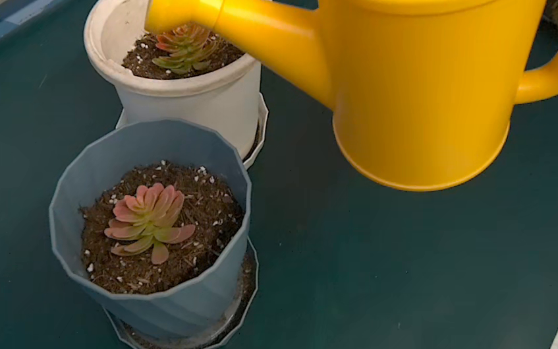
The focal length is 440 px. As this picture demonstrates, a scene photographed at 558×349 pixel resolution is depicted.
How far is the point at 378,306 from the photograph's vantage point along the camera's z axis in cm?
38.8

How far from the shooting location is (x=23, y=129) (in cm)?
47.3

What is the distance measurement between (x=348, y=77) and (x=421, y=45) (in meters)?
0.038

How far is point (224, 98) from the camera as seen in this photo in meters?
0.364

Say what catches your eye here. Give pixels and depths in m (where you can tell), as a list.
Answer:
- round white plastic pot [192,107]: 0.352 m
- faceted blue-grey plastic pot [159,291]

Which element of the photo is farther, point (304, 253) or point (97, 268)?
point (304, 253)

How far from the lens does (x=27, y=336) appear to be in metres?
0.359

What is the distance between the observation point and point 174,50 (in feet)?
1.279

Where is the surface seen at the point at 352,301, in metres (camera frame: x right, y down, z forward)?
(0.060, 0.099, 0.389)

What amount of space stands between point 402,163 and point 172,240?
16.5cm

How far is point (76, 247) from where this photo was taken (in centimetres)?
30.5

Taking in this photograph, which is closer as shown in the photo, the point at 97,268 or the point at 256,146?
the point at 97,268

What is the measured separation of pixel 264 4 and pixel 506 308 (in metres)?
0.324

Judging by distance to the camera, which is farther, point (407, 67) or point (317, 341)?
point (317, 341)

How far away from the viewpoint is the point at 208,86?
0.335m

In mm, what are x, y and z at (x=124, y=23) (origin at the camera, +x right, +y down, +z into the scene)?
(-150, -135, 405)

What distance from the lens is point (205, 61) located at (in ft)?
1.282

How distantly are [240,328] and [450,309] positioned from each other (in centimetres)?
17.5
